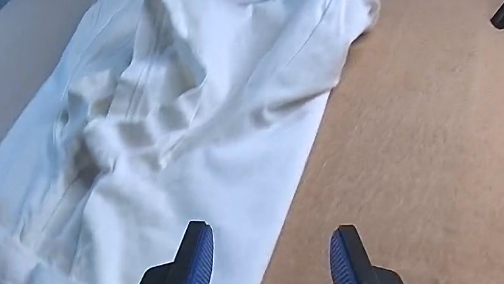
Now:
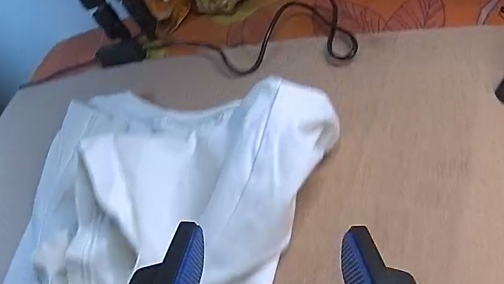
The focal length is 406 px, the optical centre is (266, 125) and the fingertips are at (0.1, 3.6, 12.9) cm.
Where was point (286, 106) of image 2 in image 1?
out of view
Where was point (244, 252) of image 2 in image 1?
[309, 76]
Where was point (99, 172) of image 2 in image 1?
[171, 11]
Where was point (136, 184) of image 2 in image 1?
[200, 28]
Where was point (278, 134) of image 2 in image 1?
out of view
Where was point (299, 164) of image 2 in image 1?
[358, 21]
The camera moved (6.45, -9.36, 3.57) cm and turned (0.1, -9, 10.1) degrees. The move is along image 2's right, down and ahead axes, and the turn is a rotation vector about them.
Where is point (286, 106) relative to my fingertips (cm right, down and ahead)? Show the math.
Same point in image 1: out of view, so can't triangulate
Depth by eye ≈ 20.1 cm
Right of the camera = (x − centre x) × depth ÷ focal length = (286 − 266) × 20.1 ÷ 406 = 1.0 cm
Down from the camera = (y − centre y) × depth ÷ focal length = (106 − 125) × 20.1 ÷ 406 = -0.9 cm
From the fingertips = (right, down, depth) − fingertips = (1.0, -0.9, 20.1) − (0.1, 3.6, 12.9) = (0.9, -4.5, 7.2) cm
Between the fingers? no
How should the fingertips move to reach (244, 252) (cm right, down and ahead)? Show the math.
Same point in image 1: (309, 76)
Lens distortion: small
With the camera's turn undone = (309, 76) rotated by (-0.1, 9, -10.1) degrees = (365, 63)
Parallax in y = 63 − 252 = -189 px
Pixels from centre = 63 − 125 = -62 px
Depth = (focal length × move down − pixels from centre × move ahead) ÷ parallax = (406 × (-9.36) − (-62) × 3.57) ÷ (-189) = (-3800.16 − (-221.34)) ÷ (-189) = -3578.82 ÷ (-189) = 18.9 cm
Right of the camera ≈ -1.1 cm
Down from the camera ≈ 6.1 cm
From the fingertips = (right, down, depth) − fingertips = (-1.1, 6.1, 18.9) − (0.1, 3.6, 12.9) = (-1.2, 2.5, 6.0) cm
Between the fingers? no
